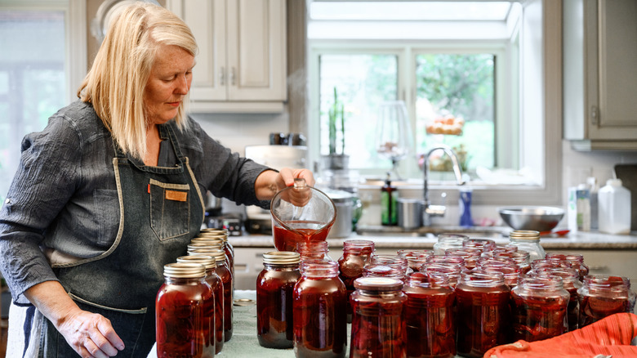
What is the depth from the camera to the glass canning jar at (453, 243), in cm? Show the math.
Edges: (437, 238), (468, 238)
Real size across the line of sight ~ 8.2 cm
Size in pixels = 468 - 437 = 31 px
Focal length ~ 590 px
Distance from the camera = focal length * real size / size in pixels = 590 * 8.2 / 31 = 156.1 cm
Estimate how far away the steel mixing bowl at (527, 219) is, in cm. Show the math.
Edges: (499, 214), (564, 214)
Real size across the line of sight ~ 33.7 cm
Size in pixels = 564 - 499 = 65 px
Distance from the camera = focal length * real size / size in pixels = 590 * 33.7 / 65 = 305.9 cm
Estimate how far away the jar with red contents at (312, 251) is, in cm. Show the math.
Edges: (297, 251), (329, 251)
Real size across the line of sight ~ 6.7 cm
Size in pixels = 329 - 297 = 32 px
Distance from the camera = focal length * real size / size in pixels = 590 * 6.7 / 32 = 123.5 cm
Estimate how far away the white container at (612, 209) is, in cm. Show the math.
Edges: (614, 178), (614, 234)
Real size across the line of sight ~ 30.4 cm
Size in pixels = 234 - 178 = 56 px
Distance from the camera = focal length * real size / size in pixels = 590 * 30.4 / 56 = 320.3 cm
